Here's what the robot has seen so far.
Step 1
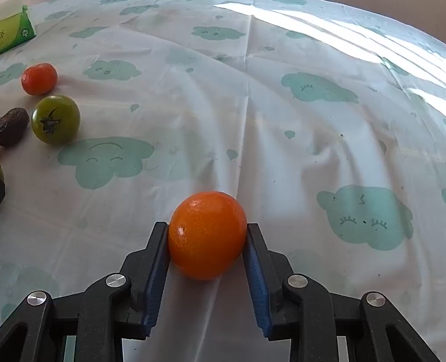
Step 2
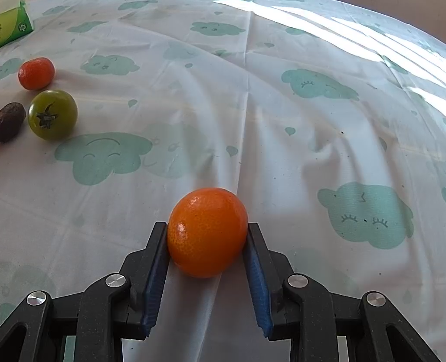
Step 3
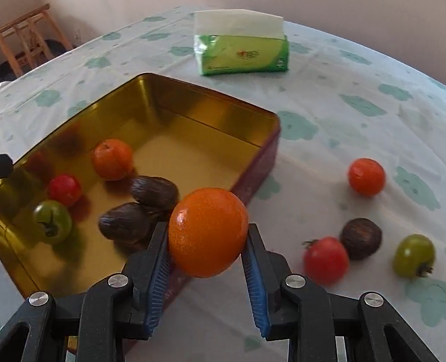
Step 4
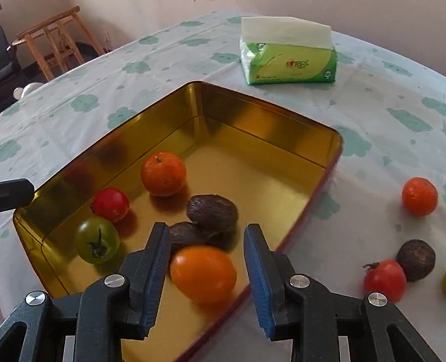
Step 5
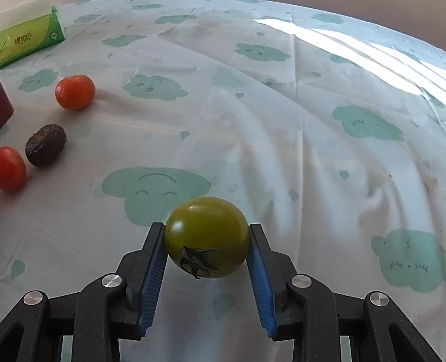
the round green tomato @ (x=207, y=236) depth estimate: 103 millimetres.
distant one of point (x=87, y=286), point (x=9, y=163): Point (x=9, y=163).
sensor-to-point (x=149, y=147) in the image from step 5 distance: 186 millimetres.
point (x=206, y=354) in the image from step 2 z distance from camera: 97 millimetres.
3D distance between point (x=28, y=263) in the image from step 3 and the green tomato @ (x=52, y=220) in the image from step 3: 57 millimetres.
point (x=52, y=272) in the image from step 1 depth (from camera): 115 millimetres.
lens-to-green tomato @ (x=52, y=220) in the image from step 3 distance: 175 millimetres.
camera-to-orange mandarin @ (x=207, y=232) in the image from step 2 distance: 102 millimetres.
